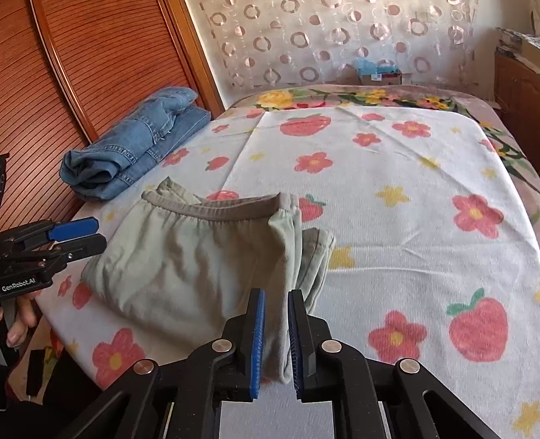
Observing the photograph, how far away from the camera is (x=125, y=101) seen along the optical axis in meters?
0.916

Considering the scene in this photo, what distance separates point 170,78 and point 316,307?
1375mm

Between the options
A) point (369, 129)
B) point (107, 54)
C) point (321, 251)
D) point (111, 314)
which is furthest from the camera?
point (107, 54)

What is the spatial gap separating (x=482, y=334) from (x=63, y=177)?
2.015 feet

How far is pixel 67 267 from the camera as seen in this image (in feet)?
0.928

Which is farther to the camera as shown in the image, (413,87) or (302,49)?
(302,49)

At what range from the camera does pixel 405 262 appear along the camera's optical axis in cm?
17.5

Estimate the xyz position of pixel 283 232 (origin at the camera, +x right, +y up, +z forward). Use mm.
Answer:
(8, -8, 167)

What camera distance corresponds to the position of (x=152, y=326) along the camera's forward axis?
17.9 centimetres

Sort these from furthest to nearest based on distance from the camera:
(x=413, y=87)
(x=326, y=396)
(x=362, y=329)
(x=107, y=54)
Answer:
(x=413, y=87) → (x=107, y=54) → (x=362, y=329) → (x=326, y=396)

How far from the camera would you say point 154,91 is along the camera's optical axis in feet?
3.470

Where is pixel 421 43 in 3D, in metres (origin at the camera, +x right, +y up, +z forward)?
(1.131, 1.368, 1.344)

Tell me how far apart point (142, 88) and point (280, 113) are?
3.027 ft

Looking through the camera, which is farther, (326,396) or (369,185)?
(369,185)

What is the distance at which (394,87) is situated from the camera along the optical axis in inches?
45.80

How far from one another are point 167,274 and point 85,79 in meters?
1.041

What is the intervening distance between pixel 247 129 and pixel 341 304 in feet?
1.180

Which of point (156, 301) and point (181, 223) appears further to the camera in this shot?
point (181, 223)

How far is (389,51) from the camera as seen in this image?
1521 mm

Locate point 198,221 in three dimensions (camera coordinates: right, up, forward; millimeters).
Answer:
(-65, -2, 227)

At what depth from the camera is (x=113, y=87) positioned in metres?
0.848

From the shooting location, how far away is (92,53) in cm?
70.0

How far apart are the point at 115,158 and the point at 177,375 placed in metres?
0.380
